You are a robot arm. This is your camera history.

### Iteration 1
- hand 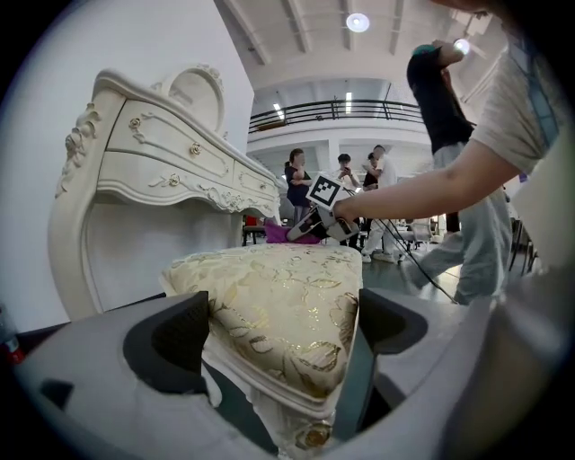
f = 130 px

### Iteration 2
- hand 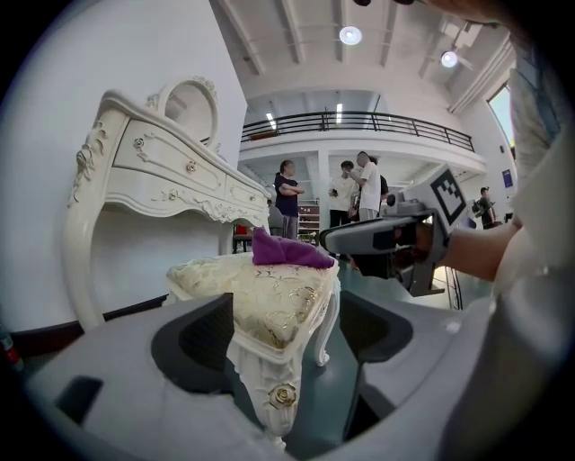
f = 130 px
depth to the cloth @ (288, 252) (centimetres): 23
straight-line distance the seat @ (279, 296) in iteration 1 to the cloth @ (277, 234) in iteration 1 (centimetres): 26
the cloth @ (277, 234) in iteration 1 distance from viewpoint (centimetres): 35
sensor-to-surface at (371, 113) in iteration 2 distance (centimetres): 284
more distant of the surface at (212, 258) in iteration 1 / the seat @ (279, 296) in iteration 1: surface at (212, 258) in iteration 1
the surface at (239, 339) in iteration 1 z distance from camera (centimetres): 6
